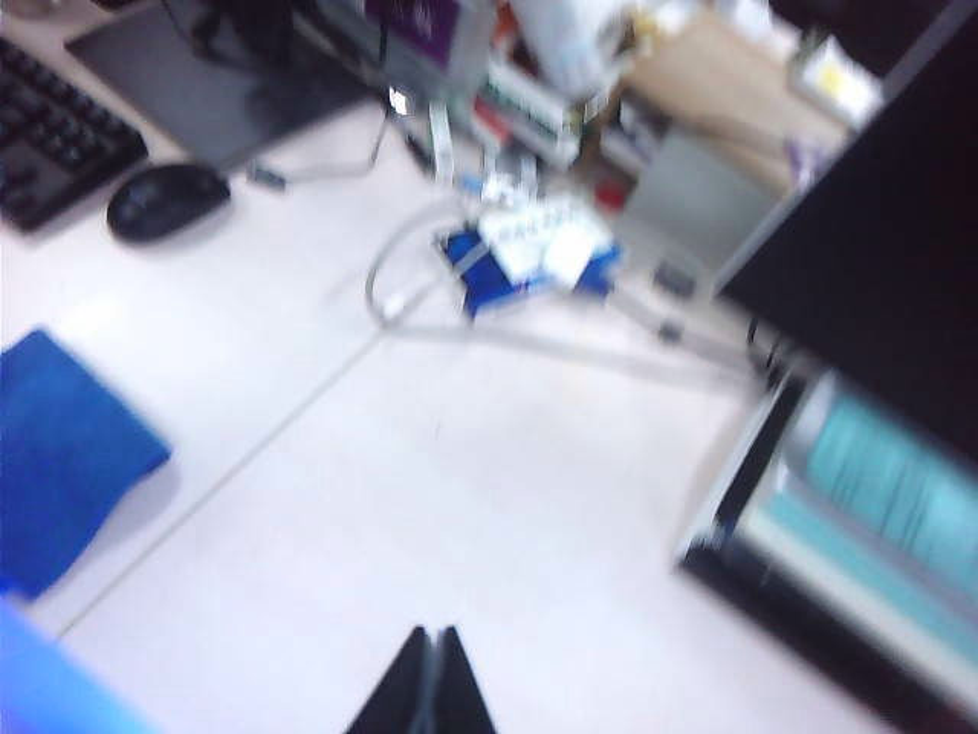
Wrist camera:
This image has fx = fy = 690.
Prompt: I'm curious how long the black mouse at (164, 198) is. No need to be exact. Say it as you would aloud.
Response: Four inches

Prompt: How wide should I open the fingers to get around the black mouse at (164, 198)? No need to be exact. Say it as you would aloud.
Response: Two inches

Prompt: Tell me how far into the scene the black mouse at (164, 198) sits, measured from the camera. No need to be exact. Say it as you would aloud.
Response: Twenty-four inches

